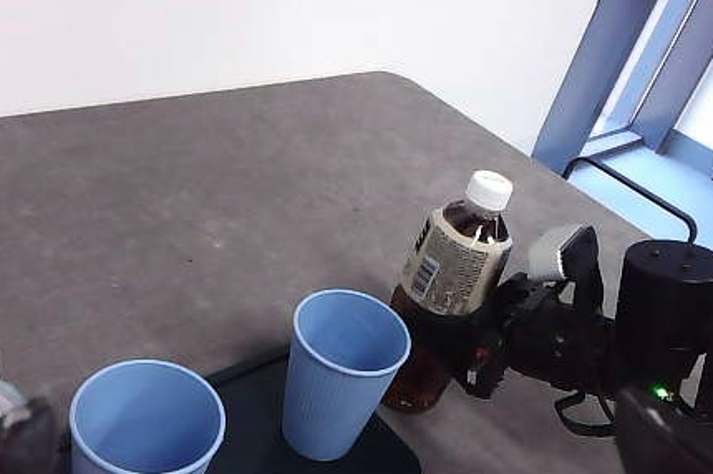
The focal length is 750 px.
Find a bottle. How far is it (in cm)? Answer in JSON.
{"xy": [460, 257], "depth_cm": 53.5}
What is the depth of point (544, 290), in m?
0.54
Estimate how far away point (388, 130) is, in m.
1.08
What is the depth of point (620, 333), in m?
0.49
